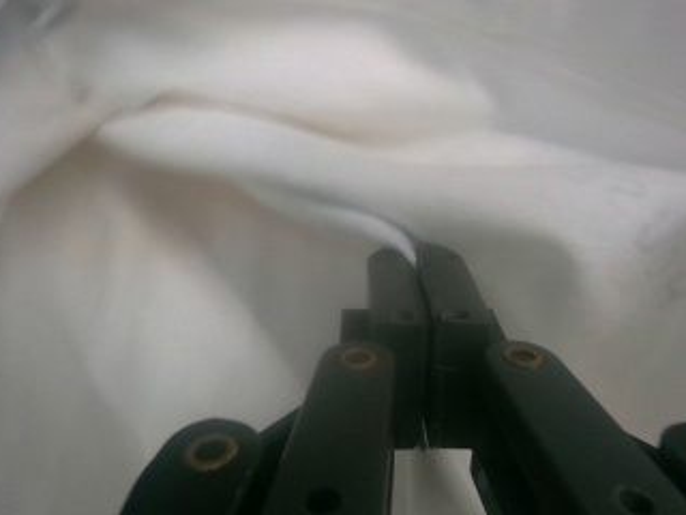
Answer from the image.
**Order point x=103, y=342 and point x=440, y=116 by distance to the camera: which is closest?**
Point x=103, y=342

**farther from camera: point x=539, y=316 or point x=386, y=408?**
Point x=539, y=316

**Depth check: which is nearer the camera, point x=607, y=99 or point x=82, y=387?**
Point x=82, y=387

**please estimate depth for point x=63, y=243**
14.2 centimetres

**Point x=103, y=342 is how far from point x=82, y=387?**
1.3 centimetres

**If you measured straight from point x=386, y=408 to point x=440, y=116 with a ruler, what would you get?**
12.1 centimetres

